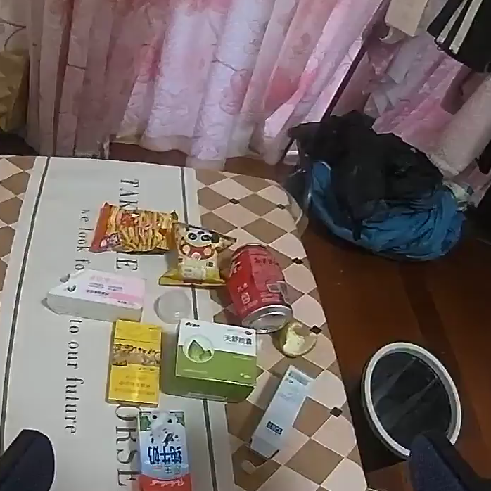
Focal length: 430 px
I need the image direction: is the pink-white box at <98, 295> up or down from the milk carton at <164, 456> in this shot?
up
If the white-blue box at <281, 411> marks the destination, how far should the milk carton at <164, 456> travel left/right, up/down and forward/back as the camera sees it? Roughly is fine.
right 12 centimeters, up 3 centimeters, forward 6 centimeters
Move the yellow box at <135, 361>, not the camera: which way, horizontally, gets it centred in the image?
right
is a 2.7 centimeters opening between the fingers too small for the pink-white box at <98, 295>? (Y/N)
Y
